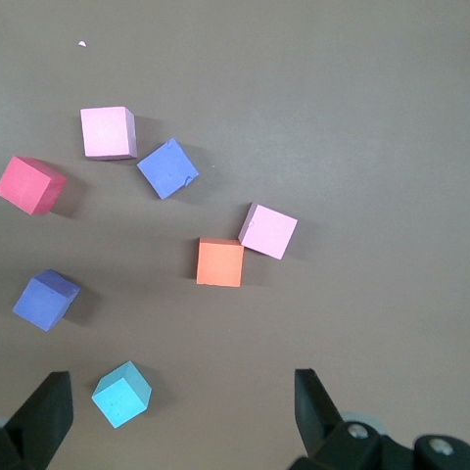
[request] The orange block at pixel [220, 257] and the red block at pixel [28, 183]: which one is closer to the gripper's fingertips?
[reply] The orange block.
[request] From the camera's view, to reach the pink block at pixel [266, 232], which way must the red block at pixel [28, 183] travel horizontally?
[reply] Right.
